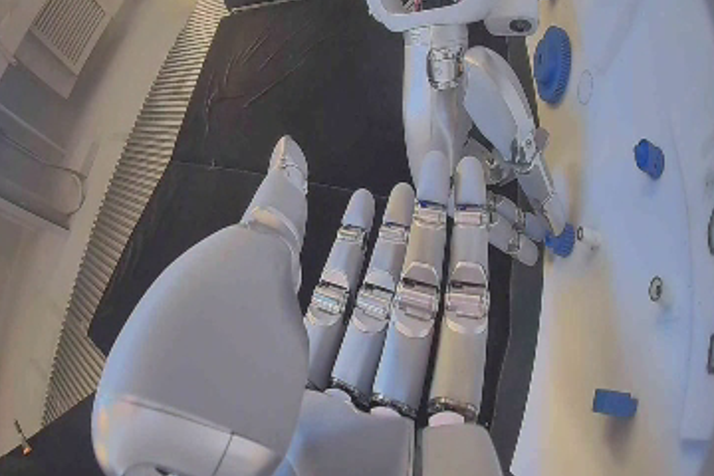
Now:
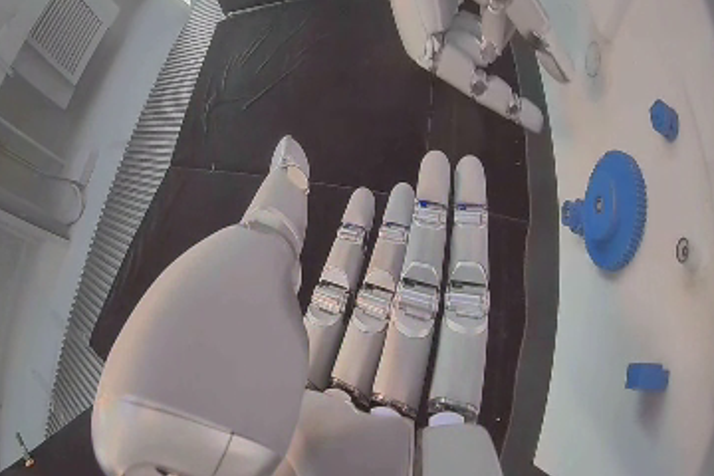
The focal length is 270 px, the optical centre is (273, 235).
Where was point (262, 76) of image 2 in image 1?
[264, 74]
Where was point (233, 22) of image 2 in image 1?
[236, 19]
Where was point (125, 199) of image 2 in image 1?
[126, 191]
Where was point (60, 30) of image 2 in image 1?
[63, 20]
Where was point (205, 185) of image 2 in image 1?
[205, 181]
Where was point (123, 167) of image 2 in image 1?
[124, 159]
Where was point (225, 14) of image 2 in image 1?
[228, 10]
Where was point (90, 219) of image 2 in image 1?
[90, 209]
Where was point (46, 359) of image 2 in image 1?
[44, 348]
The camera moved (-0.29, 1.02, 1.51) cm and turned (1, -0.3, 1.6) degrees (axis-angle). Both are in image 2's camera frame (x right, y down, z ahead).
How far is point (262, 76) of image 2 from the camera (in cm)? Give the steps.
In image 1: (264, 74)
Lens distortion: too large to triangulate
Estimated depth: about 106.2 cm
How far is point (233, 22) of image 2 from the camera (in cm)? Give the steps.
In image 1: (236, 19)
Lens distortion: too large to triangulate
Estimated depth: about 128.5 cm
